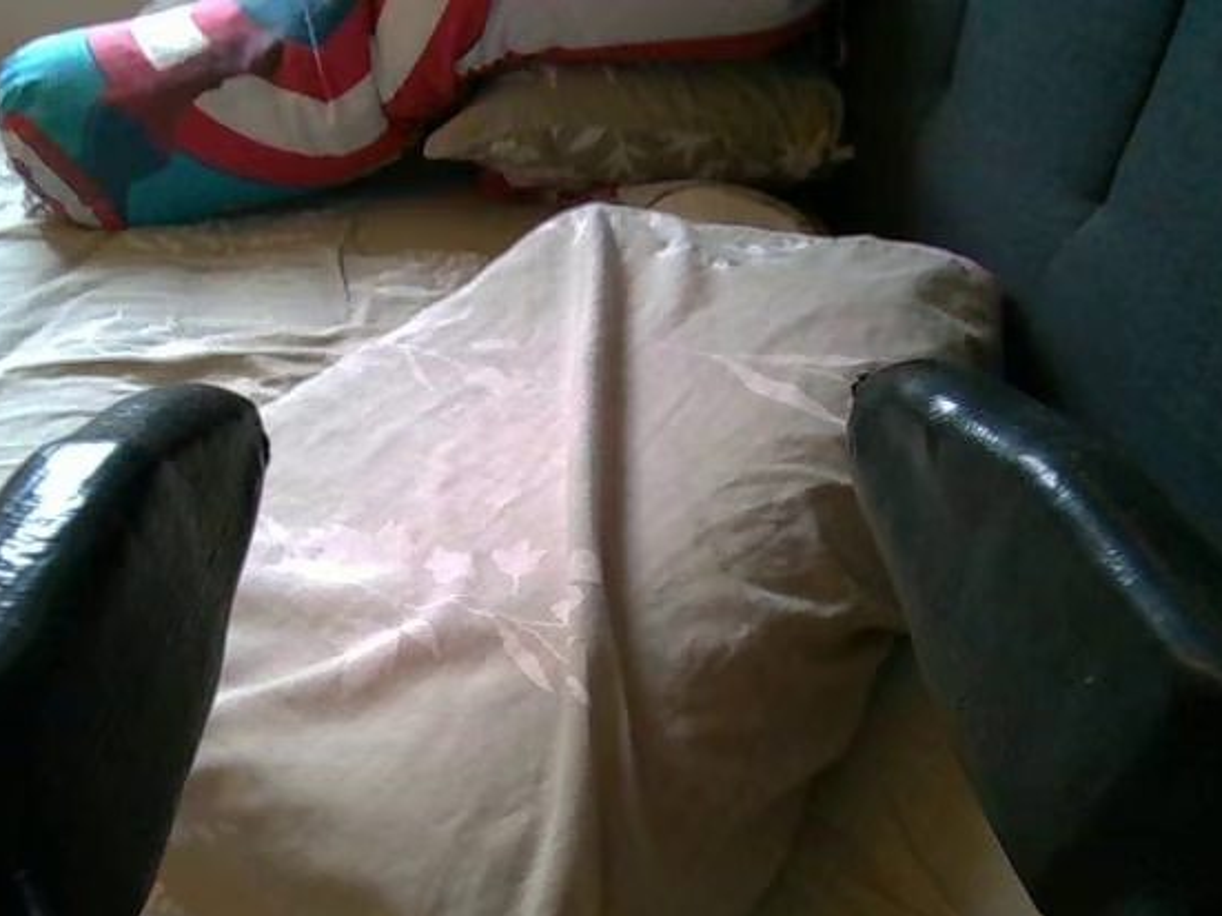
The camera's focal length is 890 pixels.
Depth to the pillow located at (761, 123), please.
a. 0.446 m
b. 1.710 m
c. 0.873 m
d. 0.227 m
c
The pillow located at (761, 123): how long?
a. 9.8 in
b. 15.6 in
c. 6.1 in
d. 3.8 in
b
